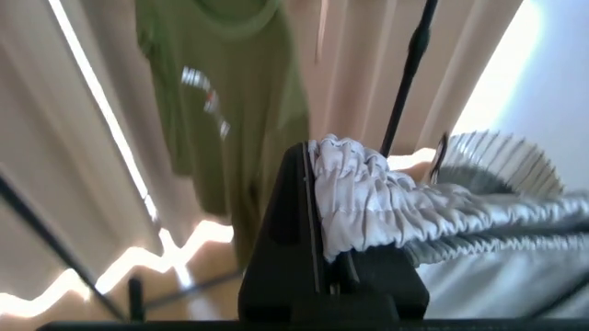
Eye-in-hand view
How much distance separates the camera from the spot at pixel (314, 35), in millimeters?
approx. 714 mm

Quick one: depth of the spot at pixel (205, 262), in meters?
approx. 1.023 m

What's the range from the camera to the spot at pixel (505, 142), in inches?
approx. 39.4 in

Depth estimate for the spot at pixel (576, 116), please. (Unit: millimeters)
approx. 1049 mm

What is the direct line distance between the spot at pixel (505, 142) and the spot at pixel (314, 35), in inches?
approx. 30.2 in

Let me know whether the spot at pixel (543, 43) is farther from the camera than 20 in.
yep

